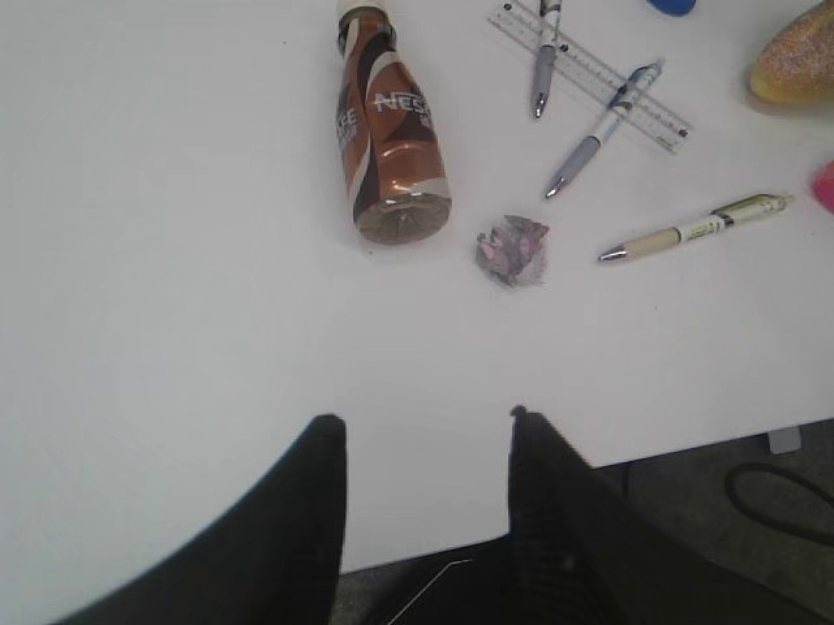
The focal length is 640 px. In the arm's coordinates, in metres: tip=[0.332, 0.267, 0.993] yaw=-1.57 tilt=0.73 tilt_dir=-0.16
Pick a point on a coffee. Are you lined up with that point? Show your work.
Coffee: at (391, 137)
Where the gripper would land, going straight down: (361, 501)
Error right in the image ≈ 0.006 m
Error up in the image ≈ 0.187 m
Image right, in the arm's axes = (cos(yaw), sin(yaw)) = (cos(-1.57), sin(-1.57)) = (0.001, -1.000)
Image up, in the arm's axes = (-sin(yaw), cos(yaw)) = (1.000, 0.001)
Move = error right * image right + error up * image up = 0.006 * (0.001, -1.000) + 0.187 * (1.000, 0.001) = (0.187, -0.006) m
Target = tip + move = (0.332, 0.267) + (0.187, -0.006) = (0.519, 0.261) m
Distance to move = sqrt(0.187^2 + (-0.006)^2) = 0.187 m
Lined up (within 0.02 m)? 0.187 >= 0.02, so no
